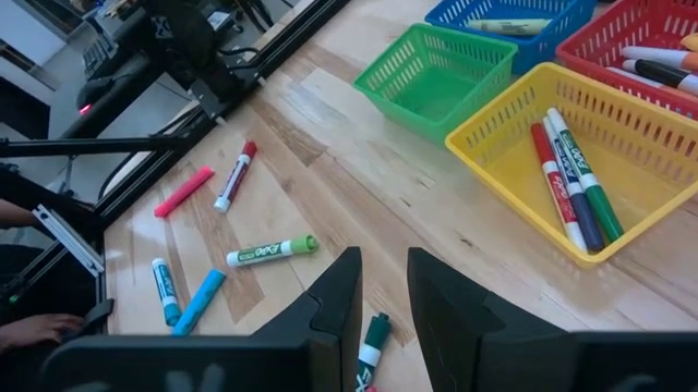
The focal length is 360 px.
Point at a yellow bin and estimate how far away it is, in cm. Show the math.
Pixel: (636, 137)
Edges: (521, 215), (637, 98)
Apparent size = √((637 − 521)² + (215 − 98)²) = 165 px
Physical size ≈ 11.6 cm
Distance = focal length × physical size ÷ apparent size = 360 × 11.6 ÷ 165 = 25.3 cm
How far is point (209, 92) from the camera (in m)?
0.67
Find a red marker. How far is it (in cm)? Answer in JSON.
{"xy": [224, 200], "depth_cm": 50.0}
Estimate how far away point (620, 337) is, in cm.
3.5
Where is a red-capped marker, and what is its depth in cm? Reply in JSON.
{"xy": [549, 163], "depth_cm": 29.8}
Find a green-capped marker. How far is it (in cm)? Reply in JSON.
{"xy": [303, 244], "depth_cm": 38.1}
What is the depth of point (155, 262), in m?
0.49
